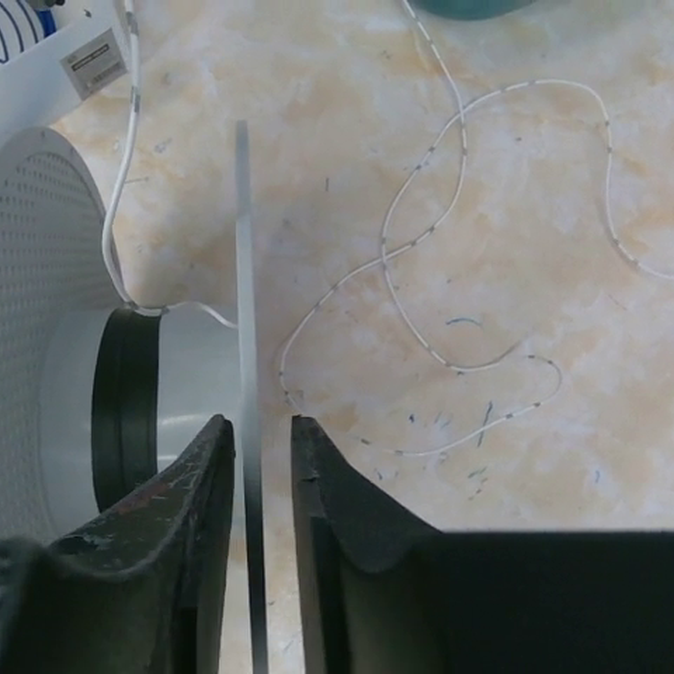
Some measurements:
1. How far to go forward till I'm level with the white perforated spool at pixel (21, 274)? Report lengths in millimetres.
41 mm along the approach axis.
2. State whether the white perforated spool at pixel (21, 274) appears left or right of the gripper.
Left for the white perforated spool at pixel (21, 274).
